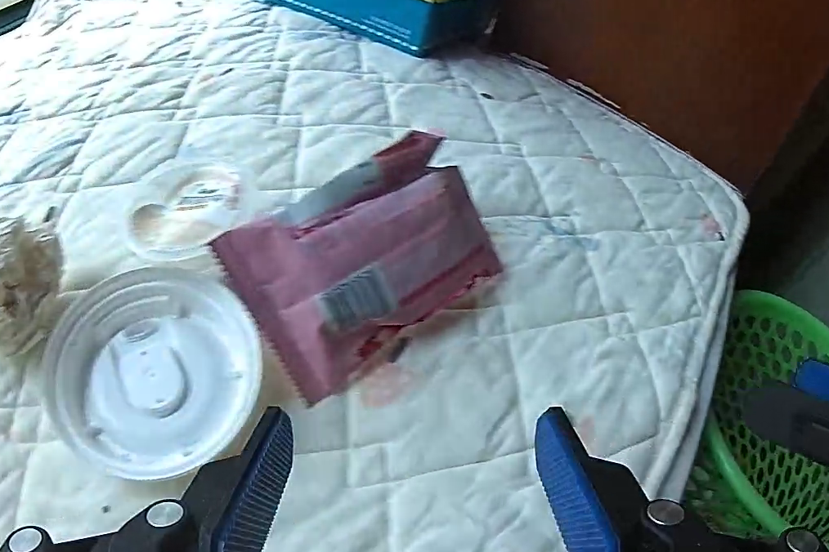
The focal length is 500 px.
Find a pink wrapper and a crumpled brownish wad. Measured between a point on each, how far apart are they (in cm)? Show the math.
Pink wrapper: at (363, 266), depth: about 20.4 cm
Crumpled brownish wad: at (2, 291), depth: about 16.2 cm
Gap across the image: about 15.4 cm
Depth gap = 20.4 - 16.2 = 4.2 cm
Total distance = sqrt(gap across the image^2 + depth gap^2) = sqrt(15.4^2 + 4.2^2) = 16.0 cm
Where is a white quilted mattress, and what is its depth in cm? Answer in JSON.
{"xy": [407, 118], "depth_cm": 34.4}
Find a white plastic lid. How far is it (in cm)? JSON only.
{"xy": [154, 380], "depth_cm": 19.2}
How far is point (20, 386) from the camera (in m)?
0.17
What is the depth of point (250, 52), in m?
0.38
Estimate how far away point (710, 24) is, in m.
0.32
